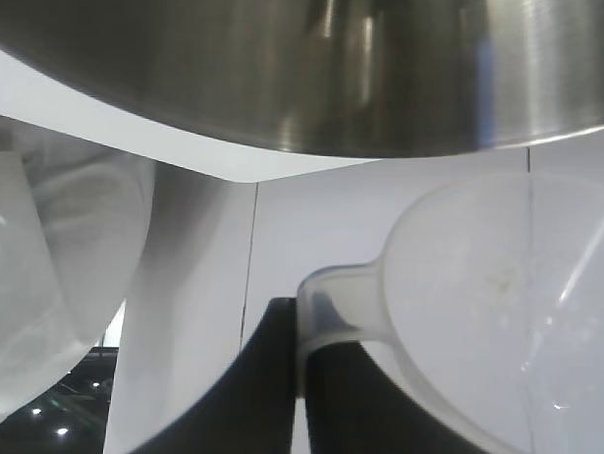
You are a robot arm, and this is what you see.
[request] Let me know the depth of the spot at pixel [129, 304].
(A) 454 cm (B) 933 cm (C) 221 cm (D) 108 cm
[reply] (D) 108 cm
[request] Where along the depth axis is the spot at pixel [237, 262], counting from the camera?
(A) 150 cm (B) 82 cm
[reply] (B) 82 cm
[request] How far into the scene is the spot at pixel [572, 170], counting from the camera?
(A) 30 cm (B) 46 cm
[reply] (B) 46 cm
